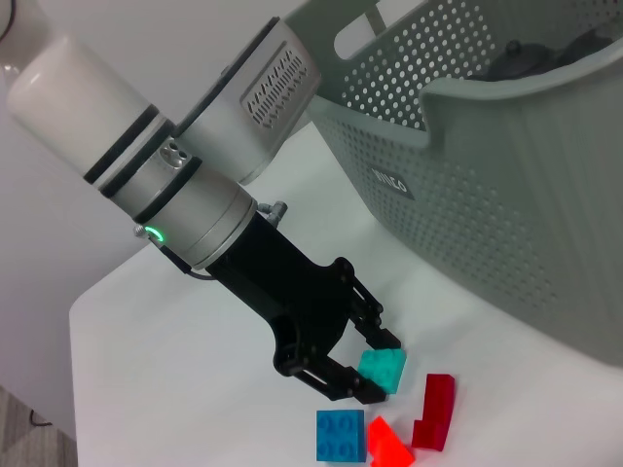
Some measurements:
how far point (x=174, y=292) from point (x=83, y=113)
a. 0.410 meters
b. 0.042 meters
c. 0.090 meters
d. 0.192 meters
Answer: a
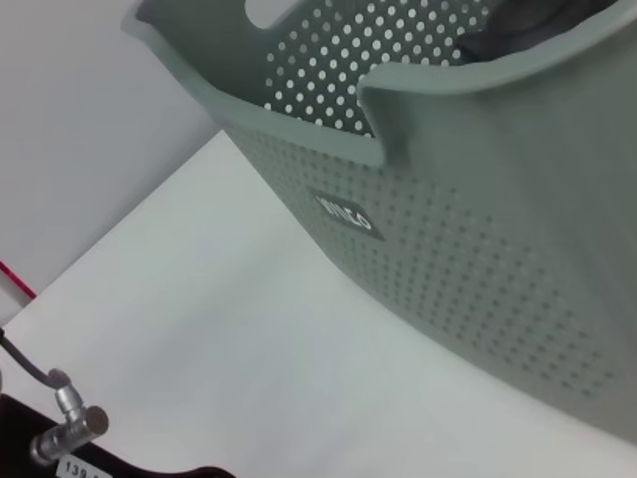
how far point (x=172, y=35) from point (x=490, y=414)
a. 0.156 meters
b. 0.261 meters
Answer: b
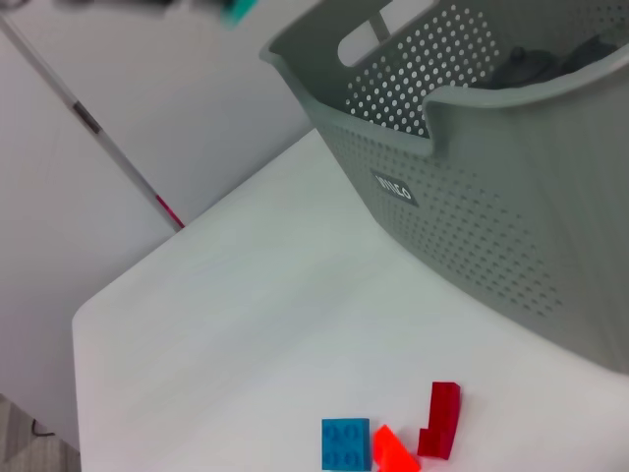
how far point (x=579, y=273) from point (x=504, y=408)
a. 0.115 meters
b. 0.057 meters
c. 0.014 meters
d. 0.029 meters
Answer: a
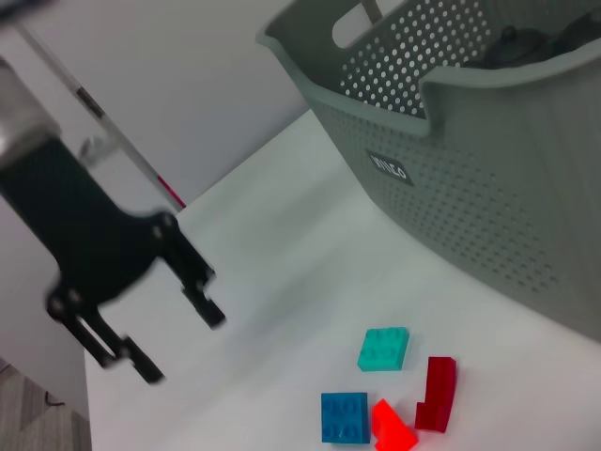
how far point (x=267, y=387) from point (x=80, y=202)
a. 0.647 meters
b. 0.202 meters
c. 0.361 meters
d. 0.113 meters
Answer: b
